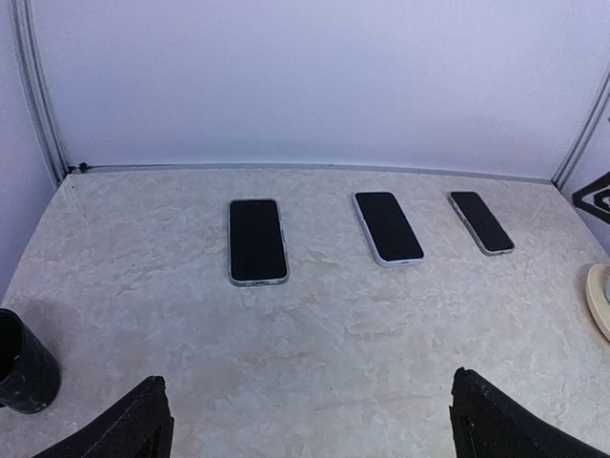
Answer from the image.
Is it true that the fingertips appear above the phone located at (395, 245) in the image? no
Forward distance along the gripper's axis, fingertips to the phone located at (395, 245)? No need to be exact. 14 in
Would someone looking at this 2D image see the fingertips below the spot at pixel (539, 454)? no
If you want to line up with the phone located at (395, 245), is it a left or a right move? right
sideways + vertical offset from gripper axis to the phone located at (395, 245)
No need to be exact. 5 in right / 5 in down
